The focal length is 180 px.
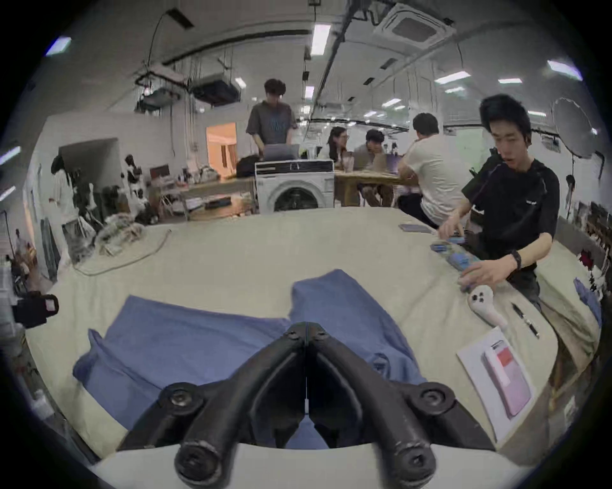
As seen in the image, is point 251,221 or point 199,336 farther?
point 251,221

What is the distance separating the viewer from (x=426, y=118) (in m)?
0.920

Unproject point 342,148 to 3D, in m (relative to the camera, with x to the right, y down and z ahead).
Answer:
(0.412, -1.072, 1.815)

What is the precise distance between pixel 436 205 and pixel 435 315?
98.0 centimetres

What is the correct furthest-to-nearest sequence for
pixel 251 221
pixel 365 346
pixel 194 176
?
pixel 194 176 > pixel 251 221 > pixel 365 346

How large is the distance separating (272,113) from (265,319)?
6.242 feet

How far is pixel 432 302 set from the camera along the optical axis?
1.088 feet

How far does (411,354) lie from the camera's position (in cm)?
22.5

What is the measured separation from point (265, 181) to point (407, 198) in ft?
3.545

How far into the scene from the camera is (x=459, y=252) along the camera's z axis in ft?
1.700

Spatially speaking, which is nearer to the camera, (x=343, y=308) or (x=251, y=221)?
(x=343, y=308)

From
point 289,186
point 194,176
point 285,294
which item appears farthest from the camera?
point 194,176

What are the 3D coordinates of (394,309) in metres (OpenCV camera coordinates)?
(0.182, 0.133, 0.329)

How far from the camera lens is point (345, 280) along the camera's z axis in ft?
1.329

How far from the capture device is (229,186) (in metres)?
1.371

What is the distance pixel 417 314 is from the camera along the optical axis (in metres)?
0.310

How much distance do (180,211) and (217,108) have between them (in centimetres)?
412.2

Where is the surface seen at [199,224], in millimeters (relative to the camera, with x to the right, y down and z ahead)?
(-581, -109, 874)

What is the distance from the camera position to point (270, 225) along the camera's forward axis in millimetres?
793

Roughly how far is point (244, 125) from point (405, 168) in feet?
19.046

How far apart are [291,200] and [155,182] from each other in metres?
4.211

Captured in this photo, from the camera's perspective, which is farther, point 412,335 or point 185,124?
point 185,124

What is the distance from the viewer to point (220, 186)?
4.471 ft
